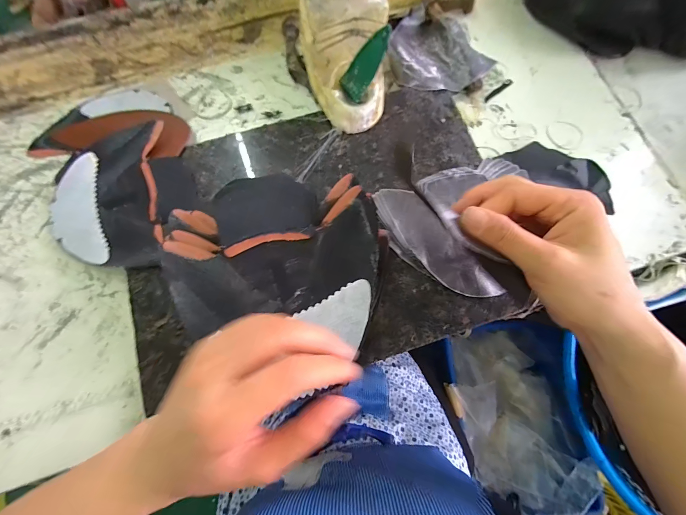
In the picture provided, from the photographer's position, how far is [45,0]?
1181 mm

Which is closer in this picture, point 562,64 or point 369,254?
point 369,254

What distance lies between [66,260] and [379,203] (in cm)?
42.7

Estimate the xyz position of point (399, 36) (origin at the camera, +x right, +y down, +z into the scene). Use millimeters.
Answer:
(92, -361, 475)

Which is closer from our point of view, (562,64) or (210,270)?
(210,270)

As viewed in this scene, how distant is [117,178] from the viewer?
1.292ft

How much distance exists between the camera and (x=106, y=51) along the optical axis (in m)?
0.431

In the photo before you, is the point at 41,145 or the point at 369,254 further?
the point at 41,145

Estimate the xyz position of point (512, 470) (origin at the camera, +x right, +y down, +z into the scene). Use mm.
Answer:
(366, 460, 631)

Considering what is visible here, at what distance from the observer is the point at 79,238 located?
0.379 meters

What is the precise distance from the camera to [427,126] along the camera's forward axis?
426 millimetres

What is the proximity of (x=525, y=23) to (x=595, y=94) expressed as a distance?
0.176 meters

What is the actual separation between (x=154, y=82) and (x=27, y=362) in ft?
1.424

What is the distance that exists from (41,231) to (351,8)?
501 mm

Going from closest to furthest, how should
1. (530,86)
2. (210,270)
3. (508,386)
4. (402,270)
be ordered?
(210,270) < (402,270) < (530,86) < (508,386)

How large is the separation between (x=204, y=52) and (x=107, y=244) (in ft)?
1.132

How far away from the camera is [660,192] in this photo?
1.385 ft

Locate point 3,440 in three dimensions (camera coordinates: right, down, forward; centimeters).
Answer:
(-39.2, 21.1, 33.6)

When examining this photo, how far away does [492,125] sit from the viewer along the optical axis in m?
0.452

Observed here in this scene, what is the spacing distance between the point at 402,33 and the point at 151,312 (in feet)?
1.837

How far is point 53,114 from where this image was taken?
447 mm

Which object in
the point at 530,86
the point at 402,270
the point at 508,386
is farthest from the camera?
the point at 508,386

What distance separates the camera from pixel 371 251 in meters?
0.286
